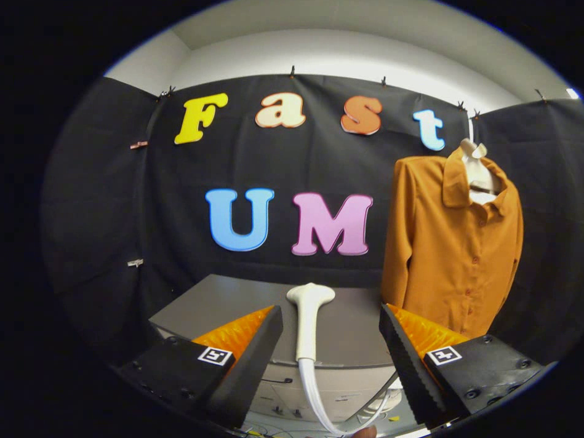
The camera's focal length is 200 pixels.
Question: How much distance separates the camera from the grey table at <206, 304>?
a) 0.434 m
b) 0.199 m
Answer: a

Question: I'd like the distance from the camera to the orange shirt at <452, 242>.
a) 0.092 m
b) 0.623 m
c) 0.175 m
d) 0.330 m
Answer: d

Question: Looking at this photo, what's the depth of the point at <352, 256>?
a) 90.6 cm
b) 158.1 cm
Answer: a

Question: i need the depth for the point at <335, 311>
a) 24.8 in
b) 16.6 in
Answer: b

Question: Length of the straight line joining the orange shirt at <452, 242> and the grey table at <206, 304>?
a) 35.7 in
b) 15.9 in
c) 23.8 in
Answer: c

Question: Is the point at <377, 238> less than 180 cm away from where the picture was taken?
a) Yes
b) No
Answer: a

